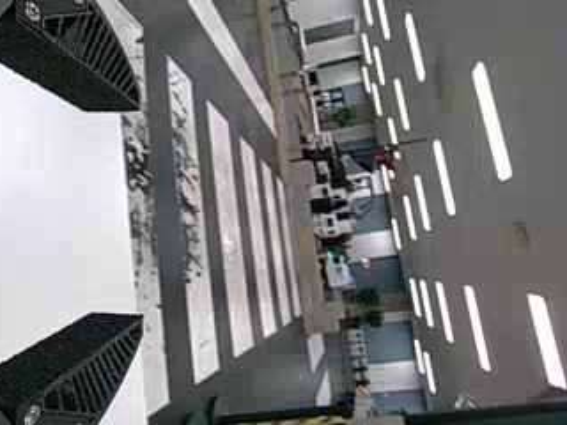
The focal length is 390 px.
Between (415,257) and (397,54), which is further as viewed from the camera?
(415,257)

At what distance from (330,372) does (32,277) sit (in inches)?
342.78

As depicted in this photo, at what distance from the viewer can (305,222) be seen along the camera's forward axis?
23.915 feet

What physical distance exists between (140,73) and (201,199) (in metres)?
1.00

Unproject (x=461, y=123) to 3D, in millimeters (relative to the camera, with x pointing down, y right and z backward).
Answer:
(-1174, 2333, -5014)

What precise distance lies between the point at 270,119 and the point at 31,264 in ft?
20.30

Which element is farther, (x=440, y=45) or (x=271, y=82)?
(x=271, y=82)

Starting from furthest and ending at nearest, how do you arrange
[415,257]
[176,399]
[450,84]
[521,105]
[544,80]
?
[415,257] → [450,84] → [521,105] → [544,80] → [176,399]

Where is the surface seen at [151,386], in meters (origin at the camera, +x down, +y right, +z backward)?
(0.868, -0.656, -1.905)

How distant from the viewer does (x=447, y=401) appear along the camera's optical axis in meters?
9.16

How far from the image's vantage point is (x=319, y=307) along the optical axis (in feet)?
21.81

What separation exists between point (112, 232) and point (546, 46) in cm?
337.6

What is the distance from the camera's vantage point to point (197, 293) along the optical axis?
2.60 meters

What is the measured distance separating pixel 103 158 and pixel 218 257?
2.55 metres

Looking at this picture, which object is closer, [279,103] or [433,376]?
[279,103]

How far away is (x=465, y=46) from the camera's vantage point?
447.8cm

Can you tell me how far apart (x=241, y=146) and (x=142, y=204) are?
239.7cm

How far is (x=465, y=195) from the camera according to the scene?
539.4cm

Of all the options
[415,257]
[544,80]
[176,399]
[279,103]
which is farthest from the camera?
[415,257]

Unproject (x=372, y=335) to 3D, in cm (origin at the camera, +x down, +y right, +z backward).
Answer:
(441.2, 319.9, -1375.6)

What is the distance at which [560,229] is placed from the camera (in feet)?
9.95

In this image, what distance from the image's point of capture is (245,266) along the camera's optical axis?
12.253 ft

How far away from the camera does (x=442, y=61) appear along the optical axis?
17.790 feet
